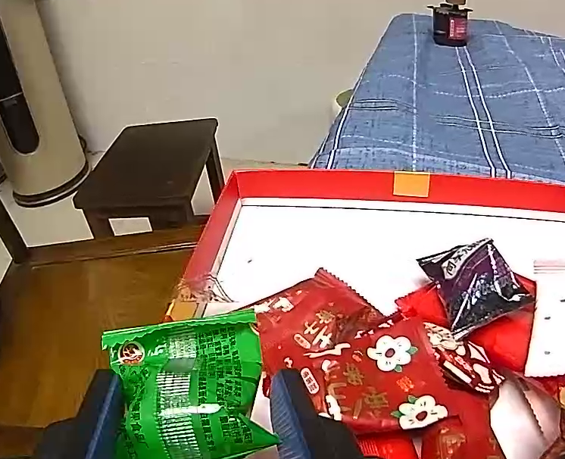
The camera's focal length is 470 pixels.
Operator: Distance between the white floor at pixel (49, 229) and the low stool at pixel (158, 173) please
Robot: approximately 984 mm
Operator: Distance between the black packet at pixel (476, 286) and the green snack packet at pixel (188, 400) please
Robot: approximately 158 mm
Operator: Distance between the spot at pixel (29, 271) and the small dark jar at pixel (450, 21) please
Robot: approximately 804 mm
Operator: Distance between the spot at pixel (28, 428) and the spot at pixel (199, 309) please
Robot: approximately 419 mm
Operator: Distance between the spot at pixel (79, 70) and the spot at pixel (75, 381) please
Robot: approximately 1689 mm
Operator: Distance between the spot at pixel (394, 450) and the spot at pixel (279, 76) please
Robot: approximately 1616 mm
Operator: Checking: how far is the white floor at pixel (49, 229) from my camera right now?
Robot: approximately 1690 mm
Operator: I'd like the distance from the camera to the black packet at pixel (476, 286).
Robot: approximately 209 mm
